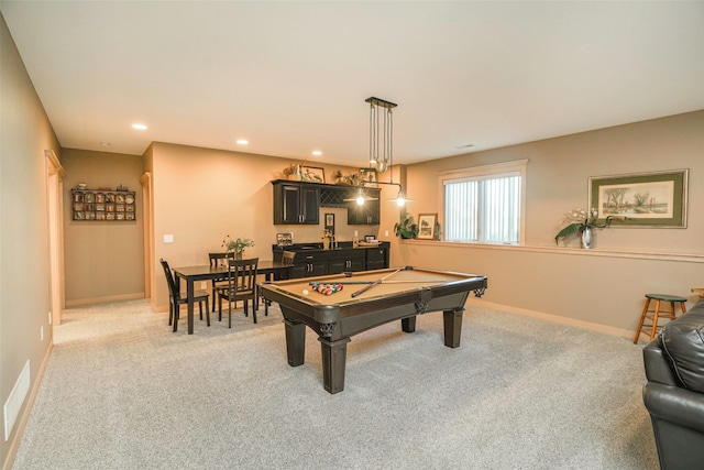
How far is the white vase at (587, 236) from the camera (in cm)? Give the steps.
Edge pixels: (586, 226), (586, 249)
True size ≈ 30.7 cm
Size in pixels = 249 − 226 = 23 px
Focal length ≈ 350 px
Depth = focal length × true size ÷ size in pixels = 350 × 30.7 ÷ 23 = 467.2 cm
